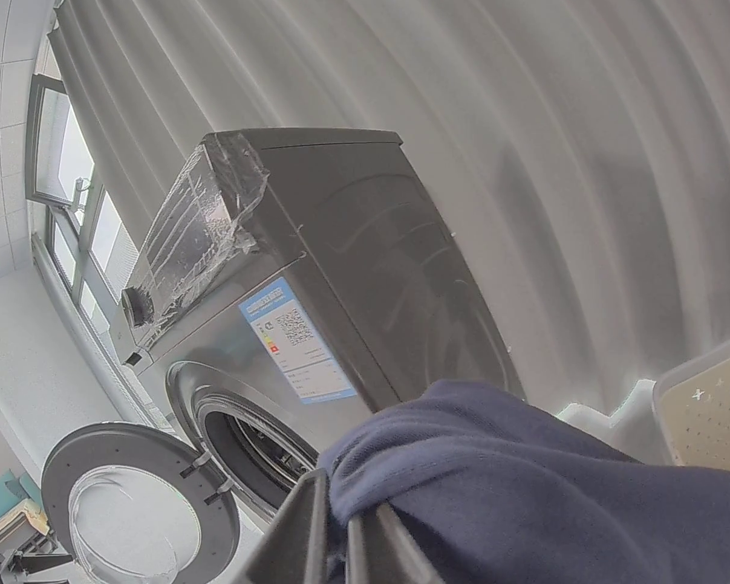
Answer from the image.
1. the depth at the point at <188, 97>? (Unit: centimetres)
84.9 cm
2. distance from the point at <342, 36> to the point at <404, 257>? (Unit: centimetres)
62.0 cm
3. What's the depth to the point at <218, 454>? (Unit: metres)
0.505 m
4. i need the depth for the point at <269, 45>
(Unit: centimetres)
69.8 cm
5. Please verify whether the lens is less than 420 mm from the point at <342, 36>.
no
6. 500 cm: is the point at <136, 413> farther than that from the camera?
no
